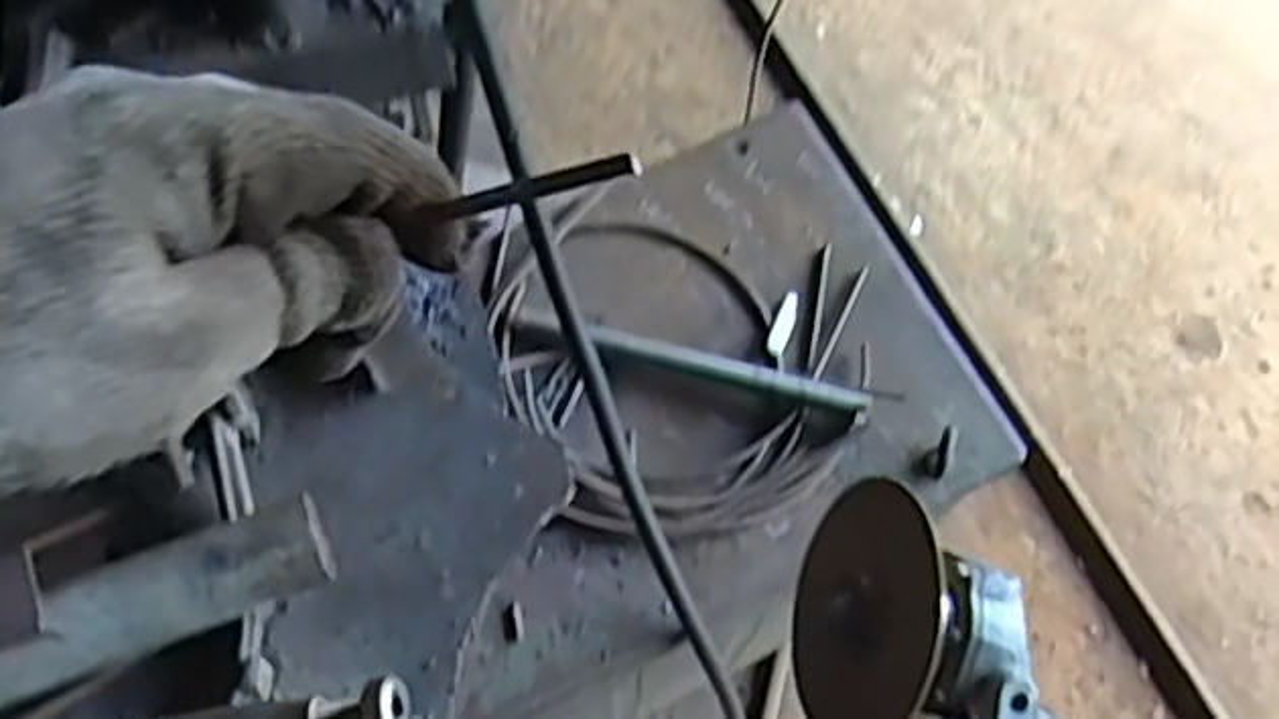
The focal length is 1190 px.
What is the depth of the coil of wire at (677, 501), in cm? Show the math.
Opposite edges: (490, 307), (854, 307)
Actual size ≈ 25.5 cm
Size in pixels = 854 - 490 = 364 px
Distance from the camera = focal length · actual size / size in pixels = 1190 · 25.5 / 364 = 83.4 cm
